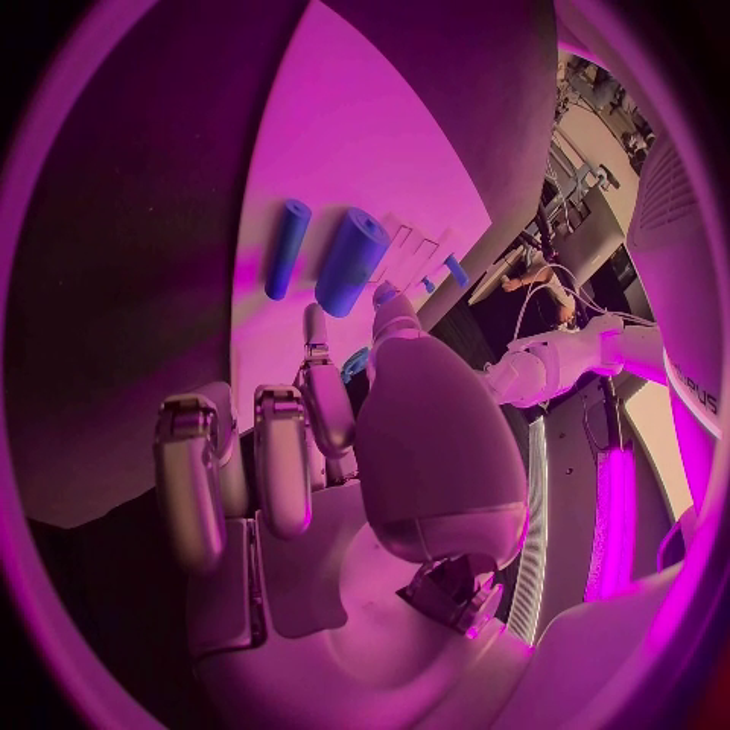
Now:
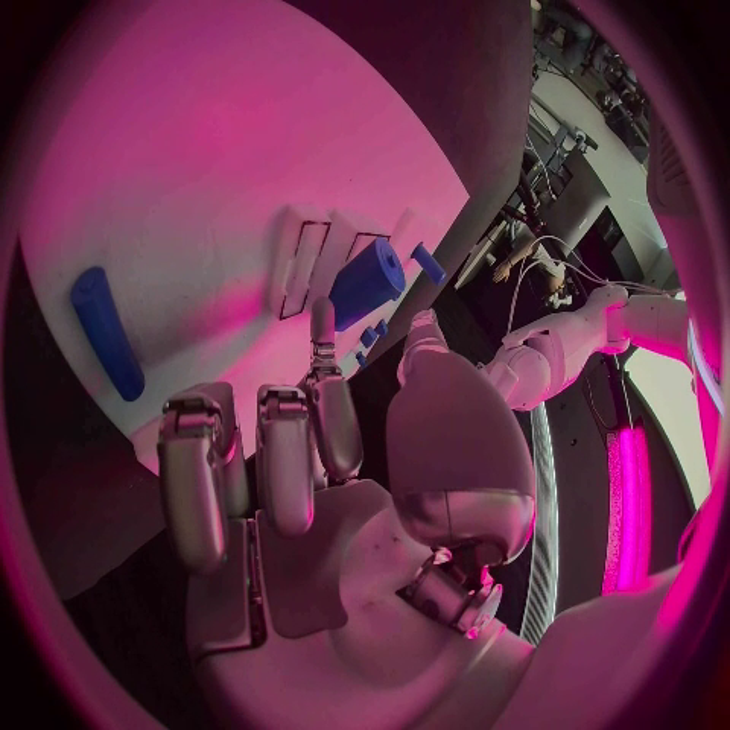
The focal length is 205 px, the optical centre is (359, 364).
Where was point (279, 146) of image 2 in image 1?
[398, 177]
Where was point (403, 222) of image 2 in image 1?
[445, 235]
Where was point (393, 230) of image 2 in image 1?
[438, 239]
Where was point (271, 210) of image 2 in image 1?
[383, 210]
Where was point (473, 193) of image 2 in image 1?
[495, 219]
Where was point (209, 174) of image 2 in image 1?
[366, 179]
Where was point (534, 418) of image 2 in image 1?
[533, 439]
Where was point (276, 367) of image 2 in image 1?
[340, 323]
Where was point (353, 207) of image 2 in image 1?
[420, 220]
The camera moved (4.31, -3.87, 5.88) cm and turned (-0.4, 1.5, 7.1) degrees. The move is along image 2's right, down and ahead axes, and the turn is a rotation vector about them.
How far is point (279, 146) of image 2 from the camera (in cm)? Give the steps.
In image 1: (398, 177)
Lens distortion: too large to triangulate
Depth ≈ 6.0 cm
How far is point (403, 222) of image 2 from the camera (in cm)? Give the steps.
In image 1: (445, 235)
Lens distortion: too large to triangulate
Depth ≈ 16.5 cm
